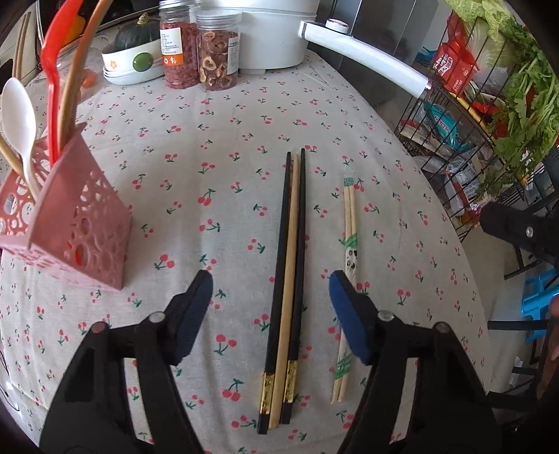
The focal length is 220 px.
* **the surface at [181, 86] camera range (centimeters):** 26
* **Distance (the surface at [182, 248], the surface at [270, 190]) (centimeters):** 9
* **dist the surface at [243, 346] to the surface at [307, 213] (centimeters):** 12
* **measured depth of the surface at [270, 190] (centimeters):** 19
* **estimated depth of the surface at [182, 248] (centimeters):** 16
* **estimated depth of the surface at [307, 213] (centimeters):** 18
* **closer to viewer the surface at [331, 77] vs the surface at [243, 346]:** surface at [243, 346]
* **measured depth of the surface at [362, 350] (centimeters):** 6
